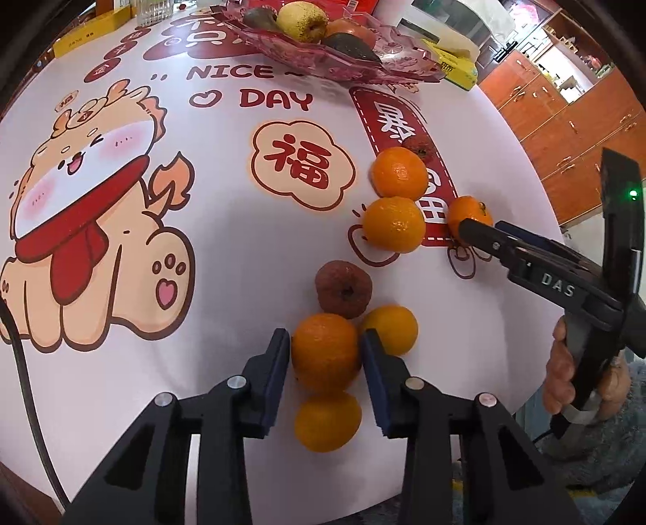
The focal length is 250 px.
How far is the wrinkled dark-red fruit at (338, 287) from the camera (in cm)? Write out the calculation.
Real size ≈ 3.1 cm
Edges: (314, 280), (371, 297)
Size in the image = √((371 − 314)² + (297 − 280)²) = 59 px
Depth = focal length × real size / size in the image = 250 × 3.1 / 59 = 13.1 cm
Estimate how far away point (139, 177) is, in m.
0.128
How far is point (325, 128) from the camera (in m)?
0.189
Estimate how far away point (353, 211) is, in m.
0.172
